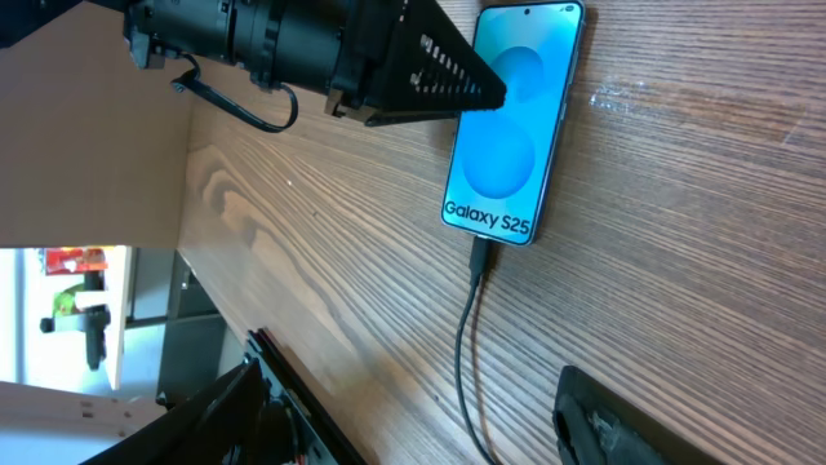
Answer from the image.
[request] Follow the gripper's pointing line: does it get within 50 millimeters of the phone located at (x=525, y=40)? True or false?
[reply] false
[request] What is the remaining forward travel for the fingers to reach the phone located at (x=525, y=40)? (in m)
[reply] 0.208 meters
